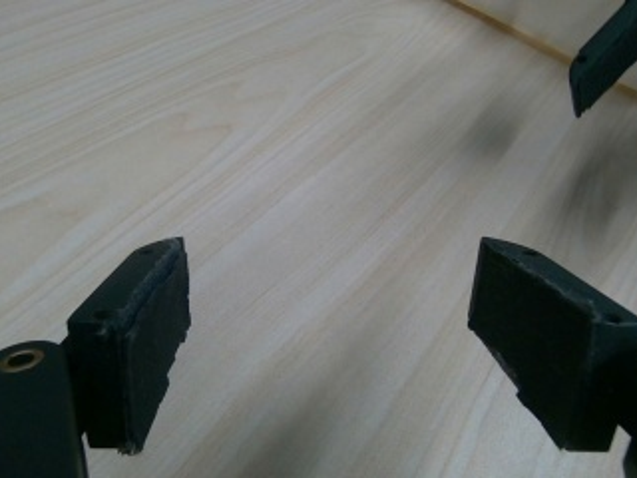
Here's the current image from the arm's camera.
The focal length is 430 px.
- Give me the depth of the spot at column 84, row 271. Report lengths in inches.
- 5.9 in.
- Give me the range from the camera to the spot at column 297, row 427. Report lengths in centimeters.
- 13.4 cm.
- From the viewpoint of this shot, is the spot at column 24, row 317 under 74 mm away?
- No.
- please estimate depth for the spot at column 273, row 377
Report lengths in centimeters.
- 14.2 cm.
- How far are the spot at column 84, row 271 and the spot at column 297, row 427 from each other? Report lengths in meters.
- 0.092 m.
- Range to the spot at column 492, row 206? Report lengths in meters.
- 0.209 m.
